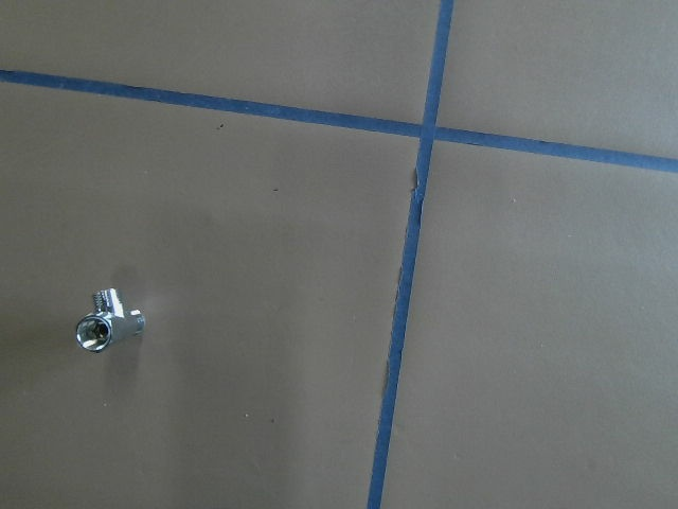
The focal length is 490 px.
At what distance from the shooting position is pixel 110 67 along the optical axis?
1.249ft

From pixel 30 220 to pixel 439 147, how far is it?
12.68 inches

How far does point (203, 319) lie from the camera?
0.378m

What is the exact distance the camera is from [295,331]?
37.7cm

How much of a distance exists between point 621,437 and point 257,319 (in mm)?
292

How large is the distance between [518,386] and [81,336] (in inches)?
12.37

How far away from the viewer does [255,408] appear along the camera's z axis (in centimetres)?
37.7

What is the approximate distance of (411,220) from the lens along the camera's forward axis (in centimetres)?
37.6

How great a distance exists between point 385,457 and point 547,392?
0.437 ft

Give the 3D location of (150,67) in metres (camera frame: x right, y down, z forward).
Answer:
(-0.147, -0.144, 0.380)

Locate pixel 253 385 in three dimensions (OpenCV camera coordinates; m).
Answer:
(-0.067, 0.102, 0.377)

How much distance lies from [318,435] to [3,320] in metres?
0.260

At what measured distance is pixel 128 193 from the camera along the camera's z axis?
0.379 metres

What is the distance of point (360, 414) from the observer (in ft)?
1.232

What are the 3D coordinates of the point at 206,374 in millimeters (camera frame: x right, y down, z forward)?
(-103, 94, 377)

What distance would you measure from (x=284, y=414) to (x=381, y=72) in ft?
0.895

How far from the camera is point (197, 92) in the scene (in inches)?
14.94

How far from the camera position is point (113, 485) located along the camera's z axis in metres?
0.377
